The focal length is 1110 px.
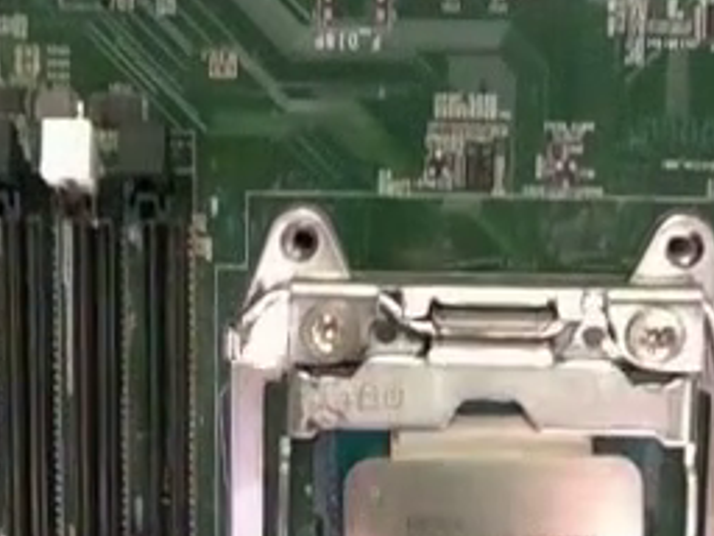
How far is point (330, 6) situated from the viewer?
0.162m

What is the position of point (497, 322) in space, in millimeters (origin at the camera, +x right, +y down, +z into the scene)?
(20, 8, 159)

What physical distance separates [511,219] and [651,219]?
0.82 inches

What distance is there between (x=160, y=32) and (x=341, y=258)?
0.043 metres

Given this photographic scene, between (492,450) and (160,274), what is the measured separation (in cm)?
5.5

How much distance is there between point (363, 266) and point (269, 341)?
0.018 m

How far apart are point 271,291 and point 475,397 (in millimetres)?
34

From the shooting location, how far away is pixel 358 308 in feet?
0.527

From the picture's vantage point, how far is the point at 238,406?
16.5cm

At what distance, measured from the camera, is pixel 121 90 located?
16.4cm

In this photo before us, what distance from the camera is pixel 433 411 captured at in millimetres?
160

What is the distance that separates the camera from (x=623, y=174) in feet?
0.533

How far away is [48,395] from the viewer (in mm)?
167

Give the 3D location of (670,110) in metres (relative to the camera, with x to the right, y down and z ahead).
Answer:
(0.046, -0.023, 0.162)

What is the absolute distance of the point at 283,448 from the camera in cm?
16.4

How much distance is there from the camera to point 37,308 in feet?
0.541

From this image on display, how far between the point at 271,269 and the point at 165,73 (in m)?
0.033

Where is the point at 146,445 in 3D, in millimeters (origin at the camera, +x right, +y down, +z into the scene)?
(-32, 27, 167)
